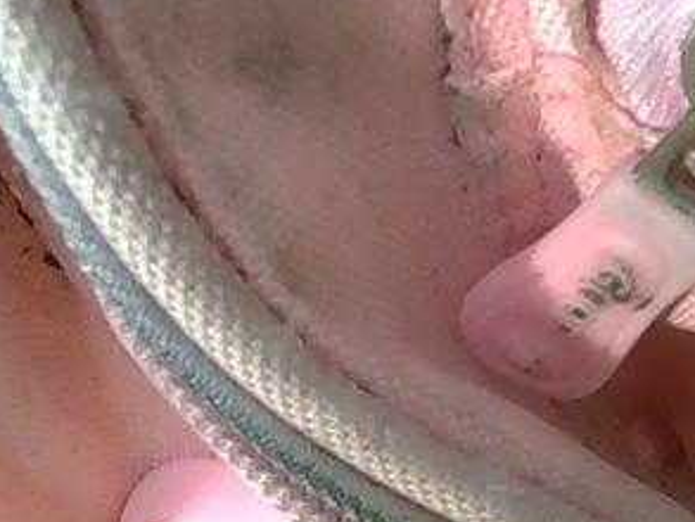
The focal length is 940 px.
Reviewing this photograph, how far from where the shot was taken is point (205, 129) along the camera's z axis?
7.2 cm

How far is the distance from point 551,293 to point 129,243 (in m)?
0.03

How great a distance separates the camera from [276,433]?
0.07 m

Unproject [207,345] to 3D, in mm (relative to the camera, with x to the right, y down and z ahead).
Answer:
(-10, 6, 70)

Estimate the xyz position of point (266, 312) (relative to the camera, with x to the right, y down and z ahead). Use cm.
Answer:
(-0.6, 0.4, 7.0)

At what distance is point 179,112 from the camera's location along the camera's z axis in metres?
0.07

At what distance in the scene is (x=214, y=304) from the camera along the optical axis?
2.71 inches

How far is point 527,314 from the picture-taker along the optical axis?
0.08 m

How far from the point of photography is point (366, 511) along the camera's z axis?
7.0cm

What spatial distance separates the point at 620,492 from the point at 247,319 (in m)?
0.03

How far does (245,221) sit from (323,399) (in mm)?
14

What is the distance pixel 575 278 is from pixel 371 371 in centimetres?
1.9

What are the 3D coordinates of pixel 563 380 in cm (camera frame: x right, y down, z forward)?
(1.9, 1.1, 8.3)

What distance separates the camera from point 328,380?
0.07 metres

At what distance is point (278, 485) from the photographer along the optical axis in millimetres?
72

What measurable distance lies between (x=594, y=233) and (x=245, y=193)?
27mm

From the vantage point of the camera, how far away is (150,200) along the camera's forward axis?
0.07m
